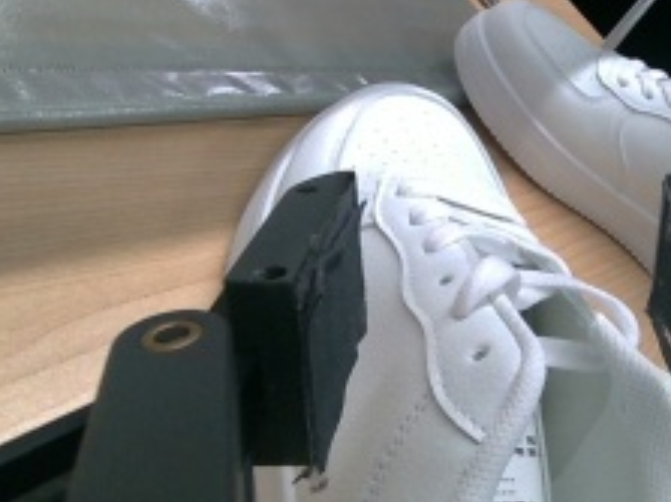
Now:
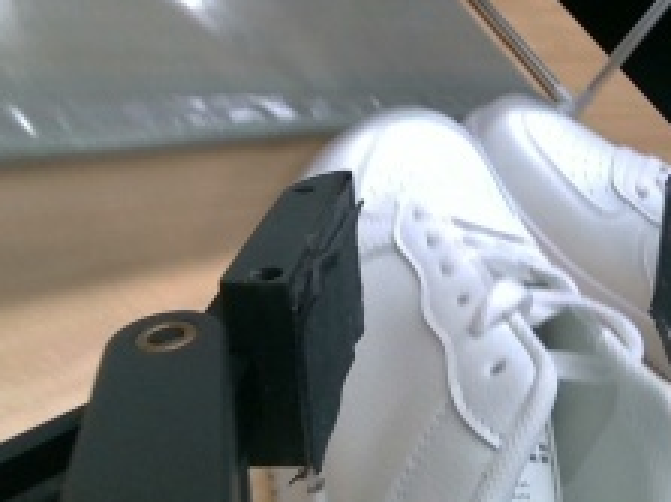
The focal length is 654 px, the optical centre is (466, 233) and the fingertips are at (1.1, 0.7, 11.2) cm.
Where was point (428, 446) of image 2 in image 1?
[404, 438]
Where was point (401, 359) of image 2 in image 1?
[378, 343]
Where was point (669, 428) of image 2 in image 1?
[666, 420]
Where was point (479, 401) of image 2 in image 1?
[460, 390]
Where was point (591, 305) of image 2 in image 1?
[584, 288]
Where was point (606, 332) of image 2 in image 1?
[600, 317]
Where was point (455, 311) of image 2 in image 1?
[436, 293]
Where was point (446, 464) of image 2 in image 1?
[423, 459]
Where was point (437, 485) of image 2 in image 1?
[413, 481]
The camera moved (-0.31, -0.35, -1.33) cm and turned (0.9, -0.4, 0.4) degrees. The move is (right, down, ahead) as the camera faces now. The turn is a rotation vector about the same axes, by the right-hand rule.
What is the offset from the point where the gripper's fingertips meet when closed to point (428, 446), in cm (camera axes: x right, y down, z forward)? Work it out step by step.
In image 1: (404, 438)
Lens distortion: small
Corrected for the turn = (404, 438) rotated by (-0.9, 0.4, -0.4) degrees = (410, 450)
Parallax in x = 410 - 428 = -18 px
Pixels from centre = 410 - 466 = -56 px
Depth = (focal length * move right - pixels from centre * move ahead) / parallax = (654 * (-0.31) - (-56) * (-1.33)) / (-18) = (-202.74 - 74.48) / (-18) = -277.22 / (-18) = 15.4 cm
Right of the camera = (x - centre x) * depth / focal length = (428 - 466) * 15.4 / 654 = -0.9 cm
Down from the camera = (y - centre y) * depth / focal length = (446 - 233) * 15.4 / 654 = 5.0 cm
Offset = (right, down, depth) - fingertips = (-0.9, 5.0, 15.4) - (1.1, 0.7, 11.2) = (-2.0, 4.3, 4.2) cm
Would closing now pinch that exact spot? no
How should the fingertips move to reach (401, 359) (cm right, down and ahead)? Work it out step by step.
In image 1: (378, 343)
Lens distortion: small
Corrected for the turn = (378, 343) rotated by (-0.9, 0.4, -0.4) degrees = (383, 354)
Parallax in x = 383 - 401 = -18 px
Pixels from centre = 383 - 466 = -83 px
Depth = (focal length * move right - pixels from centre * move ahead) / parallax = (654 * (-0.31) - (-83) * (-1.33)) / (-18) = (-202.74 - 110.39) / (-18) = -313.13 / (-18) = 17.4 cm
Right of the camera = (x - centre x) * depth / focal length = (401 - 466) * 17.4 / 654 = -1.7 cm
Down from the camera = (y - centre y) * depth / focal length = (359 - 233) * 17.4 / 654 = 3.4 cm
Offset = (right, down, depth) - fingertips = (-1.7, 3.4, 17.4) - (1.1, 0.7, 11.2) = (-2.8, 2.7, 6.2) cm
Would closing now pinch that exact spot? no
